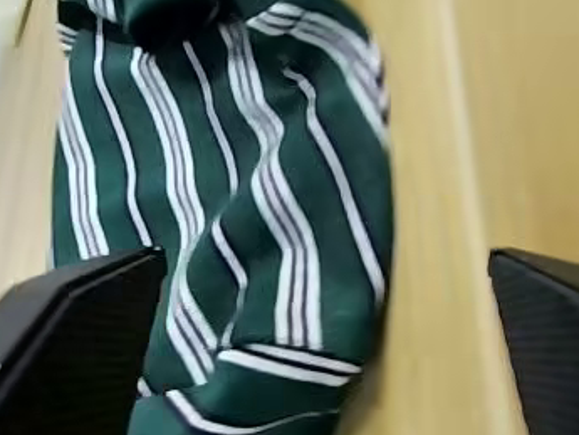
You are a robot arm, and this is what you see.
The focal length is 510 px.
**How far away from the viewer does the spot at x=207, y=193 sit in centimeters?**
Around 19.7 cm

**How far away from the viewer does the spot at x=353, y=252 sit in centimeters?**
Around 14.1 cm

**How far away from the viewer does the spot at x=235, y=227 sit in centimeters?**
Around 15.7 cm

**How far away from the viewer does the spot at x=568, y=46 sit in centimeters?**
Around 11.4 cm

**How far away from the viewer does the spot at x=551, y=246 sit in centimeters?**
Around 10.9 cm

**How far away from the viewer does the spot at x=395, y=361 sit in centimeters?**
Around 13.4 cm

**Is the separation between the spot at x=264, y=36 and the camera under 20 cm?**
Yes

**Calculate the distance from the spot at x=395, y=361 to the spot at x=264, y=36. (Unit: centimeters)**
Around 10.9 cm

